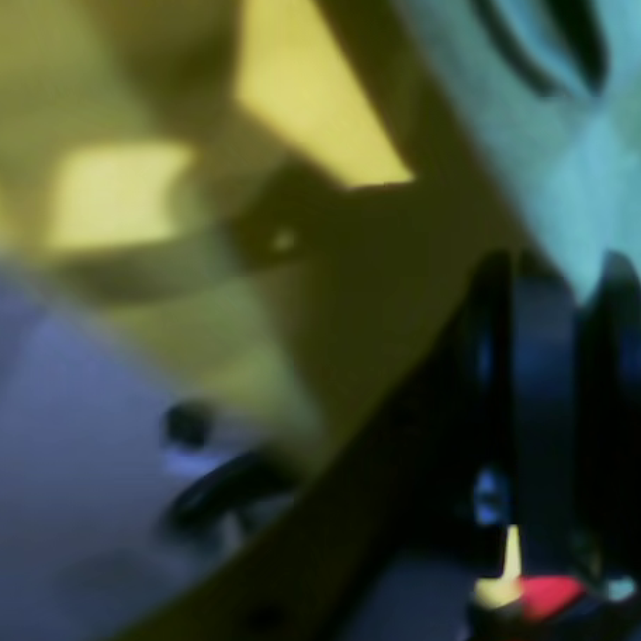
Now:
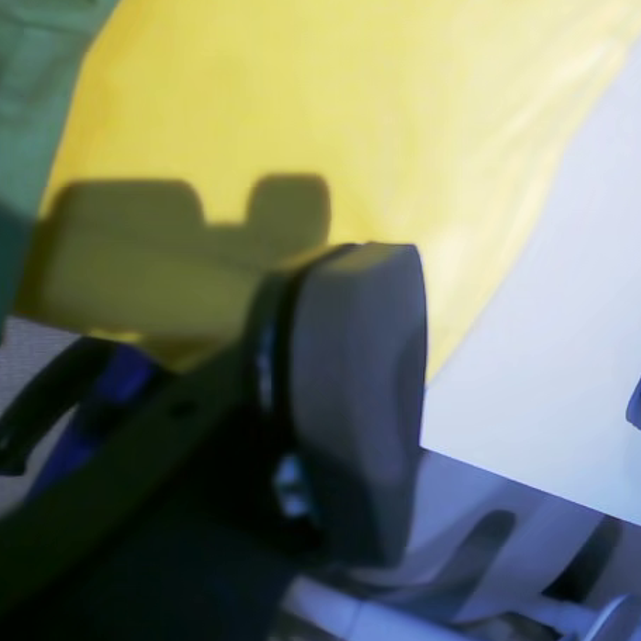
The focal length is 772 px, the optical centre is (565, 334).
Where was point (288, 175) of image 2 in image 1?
out of view
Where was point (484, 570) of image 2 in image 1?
out of view
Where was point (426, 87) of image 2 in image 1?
out of view
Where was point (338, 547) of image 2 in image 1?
on the gripper
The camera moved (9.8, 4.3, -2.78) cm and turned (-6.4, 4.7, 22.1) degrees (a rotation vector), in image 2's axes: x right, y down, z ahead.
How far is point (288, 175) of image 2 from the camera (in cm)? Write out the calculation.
Match in image 1: out of view, so can't triangulate
Depth ≈ 24.0 cm
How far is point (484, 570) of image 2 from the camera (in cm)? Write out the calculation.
Match in image 1: out of view, so can't triangulate
Depth ≈ 102.0 cm
